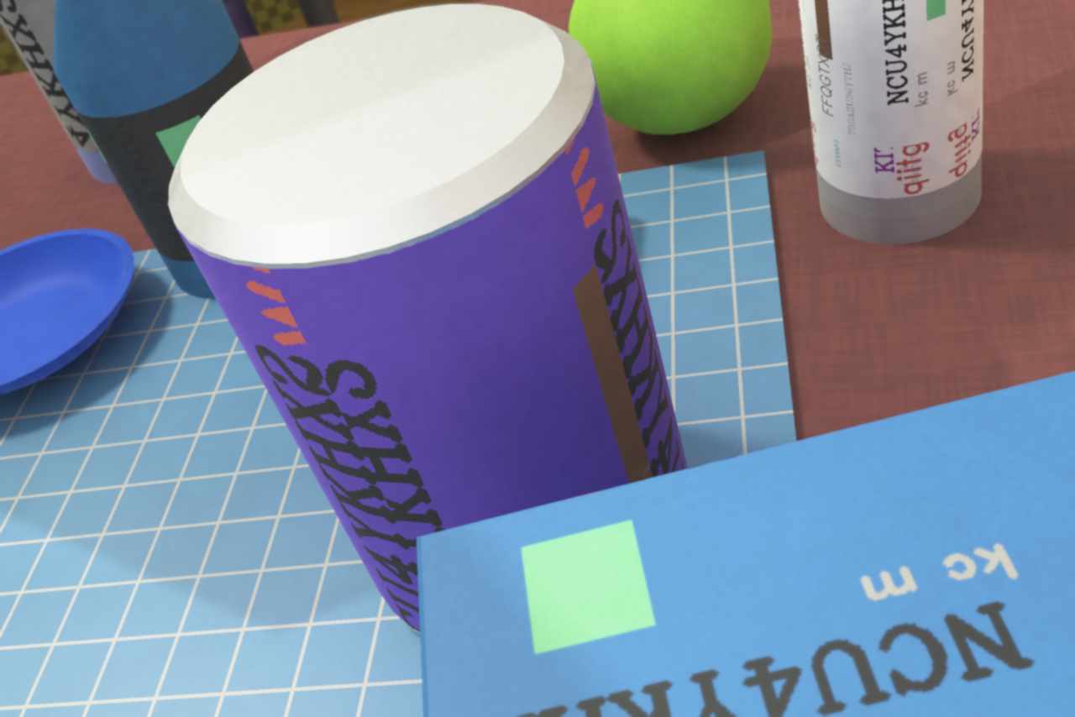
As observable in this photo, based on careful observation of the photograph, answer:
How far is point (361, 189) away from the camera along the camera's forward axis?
0.561ft

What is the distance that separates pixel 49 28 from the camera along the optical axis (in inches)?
15.61

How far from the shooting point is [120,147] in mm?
326

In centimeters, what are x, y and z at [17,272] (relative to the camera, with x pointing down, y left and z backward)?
(-2.9, 17.4, -38.6)

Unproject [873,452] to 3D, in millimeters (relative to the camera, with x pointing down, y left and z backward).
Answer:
(11, -38, -132)

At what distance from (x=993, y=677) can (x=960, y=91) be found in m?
0.20

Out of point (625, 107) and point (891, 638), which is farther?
point (625, 107)

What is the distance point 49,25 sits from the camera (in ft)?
1.30

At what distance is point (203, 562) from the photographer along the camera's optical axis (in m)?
0.28

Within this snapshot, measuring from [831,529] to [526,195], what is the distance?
2.79 inches

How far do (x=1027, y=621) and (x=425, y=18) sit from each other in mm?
148

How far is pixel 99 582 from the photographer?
282 mm

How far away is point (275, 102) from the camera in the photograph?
20.0cm

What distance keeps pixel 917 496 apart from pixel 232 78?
25.8 cm

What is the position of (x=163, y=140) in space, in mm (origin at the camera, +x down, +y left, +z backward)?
(-61, 105, -323)

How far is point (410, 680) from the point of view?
239mm

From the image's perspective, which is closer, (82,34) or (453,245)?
(453,245)

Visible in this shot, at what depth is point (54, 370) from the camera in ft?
1.12

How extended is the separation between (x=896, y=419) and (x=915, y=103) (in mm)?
165

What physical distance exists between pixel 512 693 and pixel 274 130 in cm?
11.0

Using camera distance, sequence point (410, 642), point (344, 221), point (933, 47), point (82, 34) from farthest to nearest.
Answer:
point (82, 34) → point (933, 47) → point (410, 642) → point (344, 221)

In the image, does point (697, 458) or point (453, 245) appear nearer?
point (453, 245)

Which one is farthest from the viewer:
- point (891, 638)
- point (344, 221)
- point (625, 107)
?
point (625, 107)
